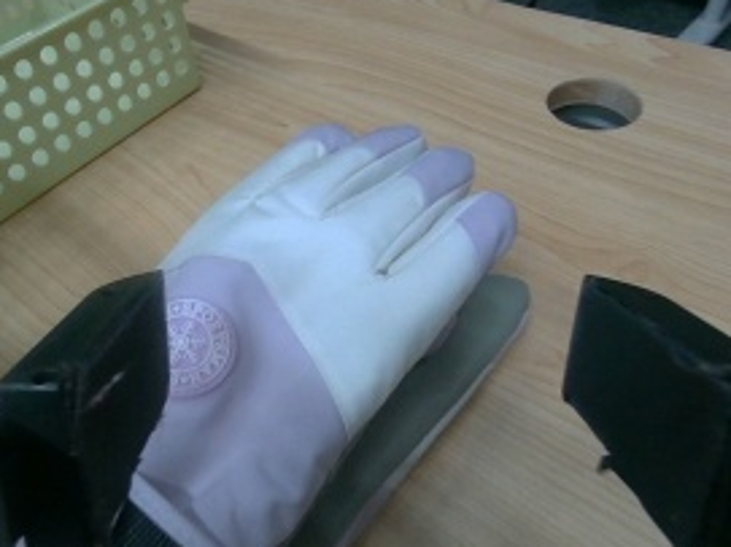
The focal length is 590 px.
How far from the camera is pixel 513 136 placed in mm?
330

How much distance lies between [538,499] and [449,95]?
0.24m

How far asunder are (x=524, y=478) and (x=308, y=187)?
12.5 cm

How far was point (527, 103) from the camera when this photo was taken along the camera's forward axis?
348 mm

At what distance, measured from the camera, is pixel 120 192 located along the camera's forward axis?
0.32 m

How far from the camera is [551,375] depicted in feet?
0.77

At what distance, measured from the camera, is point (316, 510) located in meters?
0.18

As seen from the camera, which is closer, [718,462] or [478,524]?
[718,462]

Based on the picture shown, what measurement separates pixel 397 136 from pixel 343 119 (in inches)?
5.26

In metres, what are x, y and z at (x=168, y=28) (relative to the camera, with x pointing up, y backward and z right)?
(0.144, -0.337, -0.116)

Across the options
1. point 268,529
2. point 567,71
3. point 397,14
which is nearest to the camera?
point 268,529

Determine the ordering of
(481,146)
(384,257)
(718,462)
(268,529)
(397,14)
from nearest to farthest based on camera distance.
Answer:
(718,462), (268,529), (384,257), (481,146), (397,14)

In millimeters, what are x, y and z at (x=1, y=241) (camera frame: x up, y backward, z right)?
(18, -298, -196)

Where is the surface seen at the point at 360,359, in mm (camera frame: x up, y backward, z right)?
(-24, -162, -2)

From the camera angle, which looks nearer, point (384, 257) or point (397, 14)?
point (384, 257)

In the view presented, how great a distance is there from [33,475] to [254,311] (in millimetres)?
106

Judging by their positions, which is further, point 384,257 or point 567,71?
point 567,71

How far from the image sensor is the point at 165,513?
13.4 cm

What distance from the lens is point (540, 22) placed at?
1.332 ft

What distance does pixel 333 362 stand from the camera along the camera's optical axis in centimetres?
16.1

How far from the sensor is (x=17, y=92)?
28.1 centimetres

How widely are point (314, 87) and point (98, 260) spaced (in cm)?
17.4

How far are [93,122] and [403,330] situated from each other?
0.816 ft
